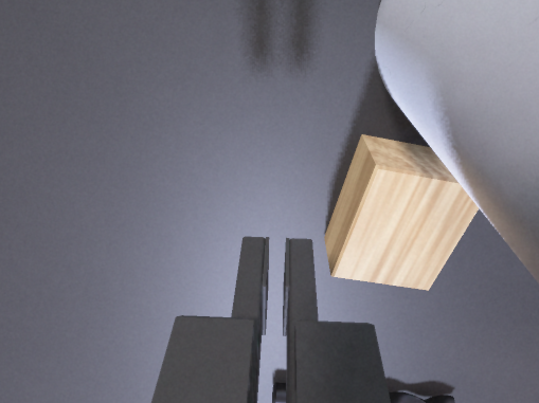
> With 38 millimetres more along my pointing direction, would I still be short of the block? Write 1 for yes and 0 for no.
0
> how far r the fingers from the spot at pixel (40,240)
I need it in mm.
120
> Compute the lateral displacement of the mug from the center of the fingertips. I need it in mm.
34 to the right
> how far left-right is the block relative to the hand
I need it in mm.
42 to the right
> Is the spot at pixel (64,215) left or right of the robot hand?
left
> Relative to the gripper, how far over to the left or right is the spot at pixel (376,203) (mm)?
34 to the right
